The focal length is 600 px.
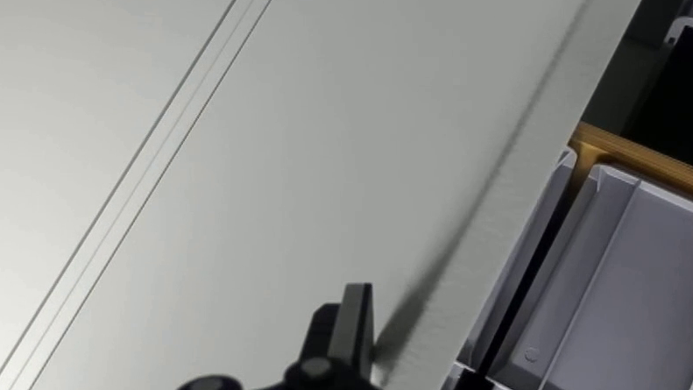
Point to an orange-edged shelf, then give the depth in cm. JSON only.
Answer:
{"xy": [675, 172], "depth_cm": 62.5}

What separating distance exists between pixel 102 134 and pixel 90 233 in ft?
0.41

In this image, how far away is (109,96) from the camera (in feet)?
2.58

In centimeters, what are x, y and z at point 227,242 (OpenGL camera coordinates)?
(-13.1, -5.4, -69.1)

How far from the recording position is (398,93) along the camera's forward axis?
0.69 m

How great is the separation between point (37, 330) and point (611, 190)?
0.67 m

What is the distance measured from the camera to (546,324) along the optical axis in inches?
24.51

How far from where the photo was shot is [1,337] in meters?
0.72

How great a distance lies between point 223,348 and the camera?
25.81 inches

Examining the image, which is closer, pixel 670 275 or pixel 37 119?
pixel 670 275

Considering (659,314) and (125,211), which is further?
(125,211)

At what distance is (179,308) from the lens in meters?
0.68

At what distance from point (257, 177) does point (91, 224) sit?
20.5cm

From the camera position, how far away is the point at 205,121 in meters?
0.74

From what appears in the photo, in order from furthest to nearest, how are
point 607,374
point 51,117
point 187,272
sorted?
point 51,117
point 187,272
point 607,374

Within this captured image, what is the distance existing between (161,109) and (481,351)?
0.48 m

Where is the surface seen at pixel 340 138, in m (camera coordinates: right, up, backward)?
(-0.005, 0.063, -0.695)

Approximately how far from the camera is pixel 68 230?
0.75 metres
